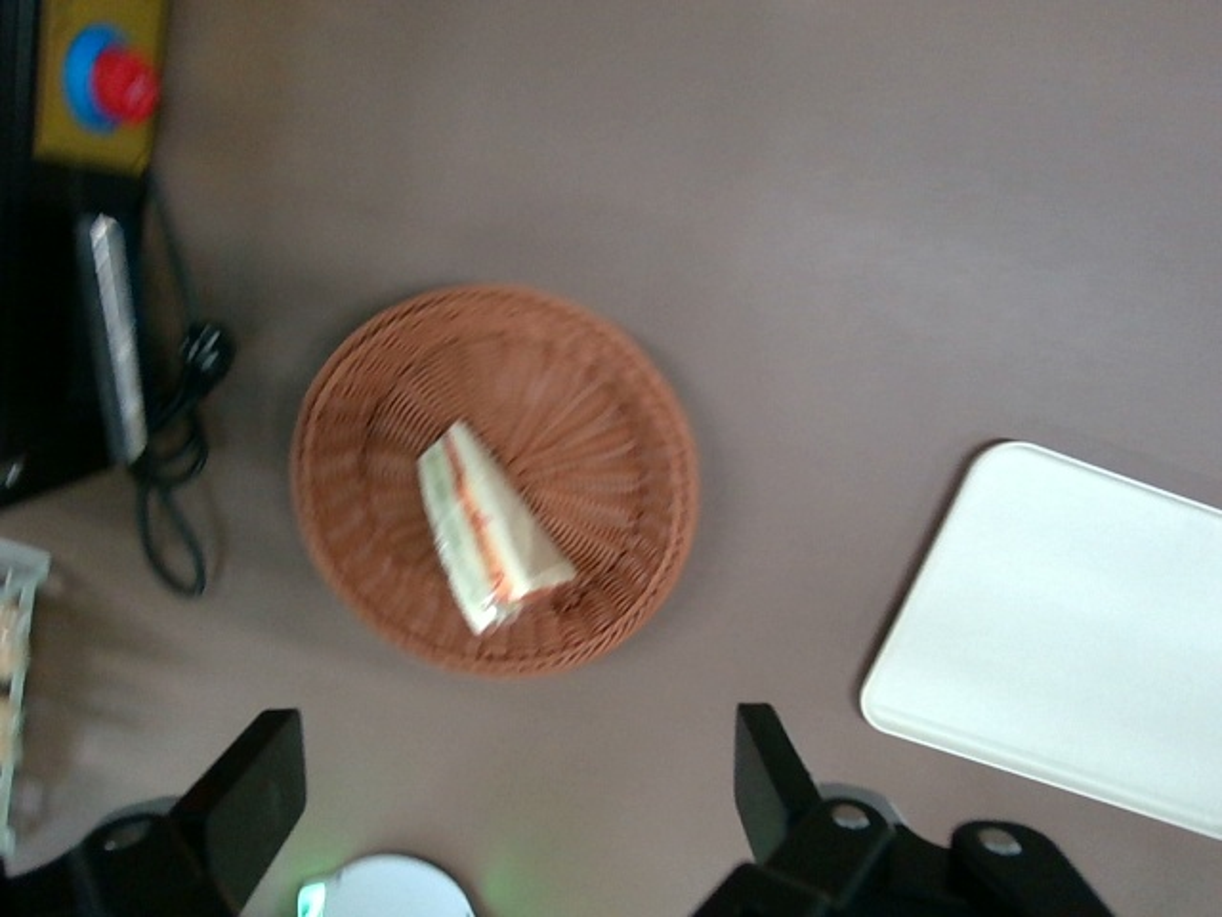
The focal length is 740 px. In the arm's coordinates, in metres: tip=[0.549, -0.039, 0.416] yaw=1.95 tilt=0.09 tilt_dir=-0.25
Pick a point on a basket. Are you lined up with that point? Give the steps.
Basket: at (621, 402)
Spot straight below the gripper: (623, 413)
Offset right in the picture ≈ -0.002 m
Offset up in the picture ≈ 0.008 m
Picture right, in the arm's axes = (cos(yaw), sin(yaw)) = (cos(1.95), sin(1.95)) = (-0.370, 0.929)
Picture up, in the arm's axes = (-sin(yaw), cos(yaw)) = (-0.929, -0.370)
Move = offset right · picture right + offset up · picture up = -0.002 · (-0.370, 0.929) + 0.008 · (-0.929, -0.370) = (-0.007, -0.005) m
Goal = tip + move = (0.549, -0.039) + (-0.007, -0.005) = (0.542, -0.044) m
Distance to move = √((-0.007)² + (-0.005)²) = 0.009 m
Lined up (within 0.02 m)? 0.009 < 0.02, so yes
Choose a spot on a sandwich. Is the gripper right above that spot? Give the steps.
Sandwich: at (485, 530)
Spot straight below the gripper: (623, 413)
Offset right in the picture ≈ -0.092 m
Offset up in the picture ≈ -0.068 m
Picture right, in the arm's axes = (cos(yaw), sin(yaw)) = (cos(1.95), sin(1.95)) = (-0.370, 0.929)
Picture up, in the arm's axes = (-sin(yaw), cos(yaw)) = (-0.929, -0.370)
Move = offset right · picture right + offset up · picture up = -0.092 · (-0.370, 0.929) + (-0.068) · (-0.929, -0.370) = (0.097, -0.060) m
Goal = tip + move = (0.549, -0.039) + (0.097, -0.060) = (0.646, -0.099) m
Distance to move = √(0.097² + (-0.060)²) = 0.114 m
Lined up (within 0.02 m)? 0.114 ≥ 0.02, so no
